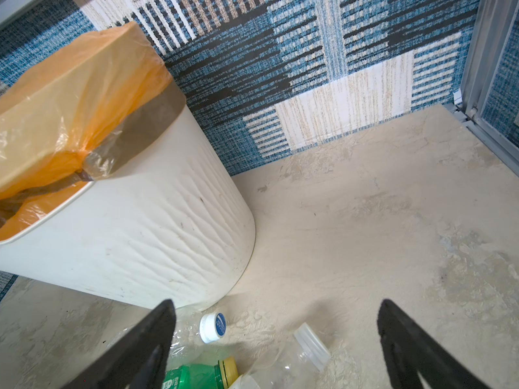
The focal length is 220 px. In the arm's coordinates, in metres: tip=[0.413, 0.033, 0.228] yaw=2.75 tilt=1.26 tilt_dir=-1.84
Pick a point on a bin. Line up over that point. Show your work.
Bin: pixel (138, 219)
Spot straight below the gripper: (345, 377)
Offset right in the picture: about -0.138 m
Offset up in the picture: about 0.096 m
Picture right, in the arm's axes = (cos(yaw), sin(yaw)) = (cos(2.75), sin(2.75)) = (-0.924, 0.382)
Picture up, in the arm's axes = (-sin(yaw), cos(yaw)) = (-0.382, -0.924)
Move = offset right * picture right + offset up * picture up = -0.138 * (-0.924, 0.382) + 0.096 * (-0.382, -0.924) = (0.091, -0.141) m
Goal = tip + move = (0.413, 0.033) + (0.091, -0.141) = (0.504, -0.108) m
Distance to move = sqrt(0.091^2 + (-0.141)^2) = 0.168 m
Lined up already (within 0.02 m)? 0.168 >= 0.02, so no
